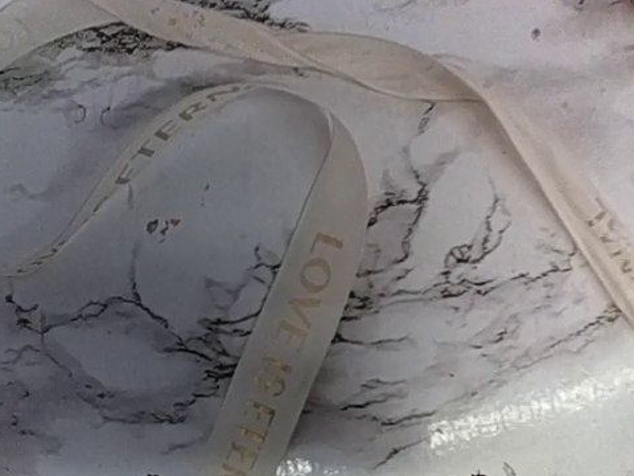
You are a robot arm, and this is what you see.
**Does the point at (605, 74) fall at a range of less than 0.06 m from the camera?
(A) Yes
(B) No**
B

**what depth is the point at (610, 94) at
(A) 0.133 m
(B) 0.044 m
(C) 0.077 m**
A

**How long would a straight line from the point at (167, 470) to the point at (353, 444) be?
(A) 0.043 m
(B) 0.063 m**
B

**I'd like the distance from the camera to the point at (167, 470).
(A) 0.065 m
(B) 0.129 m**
B

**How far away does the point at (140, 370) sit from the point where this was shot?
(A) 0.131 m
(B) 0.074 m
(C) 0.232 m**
A

